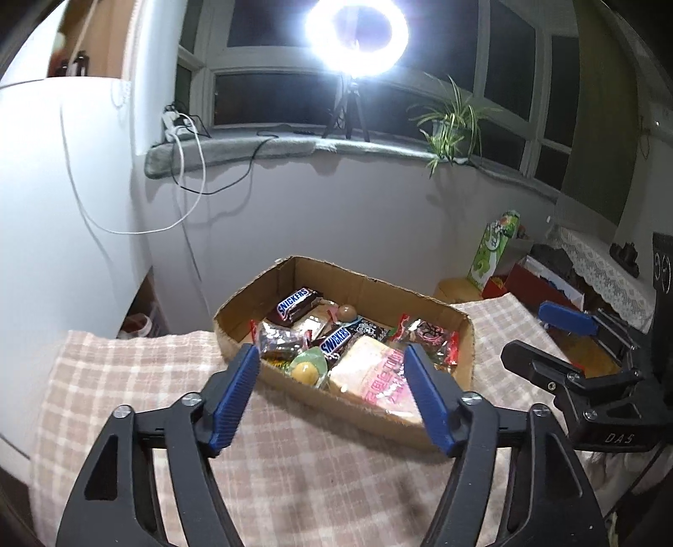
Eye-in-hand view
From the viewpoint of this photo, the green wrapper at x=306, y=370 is 9.4in away.
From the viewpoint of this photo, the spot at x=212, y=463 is 6.8in away.
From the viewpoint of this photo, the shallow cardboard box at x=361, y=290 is 13.4in away.
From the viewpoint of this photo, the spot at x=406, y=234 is 29.9in away.
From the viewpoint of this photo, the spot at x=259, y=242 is 26.4in away.
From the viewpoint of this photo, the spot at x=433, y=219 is 29.6in away.
